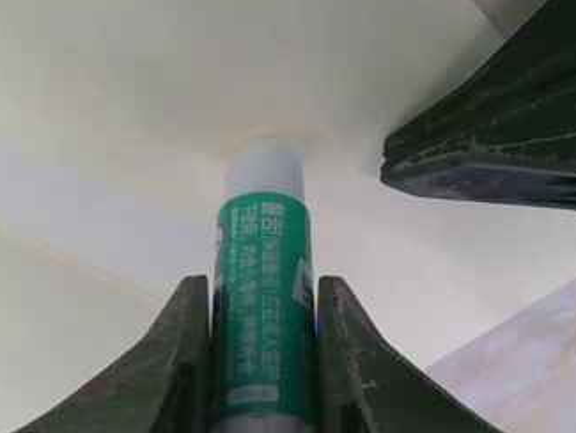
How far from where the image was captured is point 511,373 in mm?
282

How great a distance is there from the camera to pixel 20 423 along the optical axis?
0.784 ft

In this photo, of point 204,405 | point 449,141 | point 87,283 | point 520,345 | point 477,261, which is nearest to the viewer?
point 204,405

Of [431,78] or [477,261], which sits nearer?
[431,78]

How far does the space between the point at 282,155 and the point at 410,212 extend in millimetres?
52

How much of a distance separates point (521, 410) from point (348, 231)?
15.0 centimetres

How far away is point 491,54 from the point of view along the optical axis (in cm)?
16.7

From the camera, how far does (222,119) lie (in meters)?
0.166

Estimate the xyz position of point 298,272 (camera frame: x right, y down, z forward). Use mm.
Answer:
(2, 10, 142)

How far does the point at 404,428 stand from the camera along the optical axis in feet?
0.257

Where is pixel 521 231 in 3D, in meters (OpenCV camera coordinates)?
(0.066, 0.004, 0.218)

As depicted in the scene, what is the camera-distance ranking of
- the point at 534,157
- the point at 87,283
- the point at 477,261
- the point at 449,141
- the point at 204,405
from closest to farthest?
the point at 204,405, the point at 534,157, the point at 449,141, the point at 87,283, the point at 477,261

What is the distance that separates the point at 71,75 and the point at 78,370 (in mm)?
105

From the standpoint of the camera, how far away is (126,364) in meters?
0.100

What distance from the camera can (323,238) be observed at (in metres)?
0.202

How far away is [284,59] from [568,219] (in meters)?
0.107

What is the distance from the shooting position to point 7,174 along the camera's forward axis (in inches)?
6.49

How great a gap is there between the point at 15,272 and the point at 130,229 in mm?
31

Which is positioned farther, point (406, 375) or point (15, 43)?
point (15, 43)

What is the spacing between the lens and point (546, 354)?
0.277 m

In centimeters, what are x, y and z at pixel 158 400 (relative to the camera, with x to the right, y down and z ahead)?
(-1.4, 2.0, 8.7)

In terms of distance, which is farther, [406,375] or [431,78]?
[431,78]

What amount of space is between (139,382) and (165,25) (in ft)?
0.255
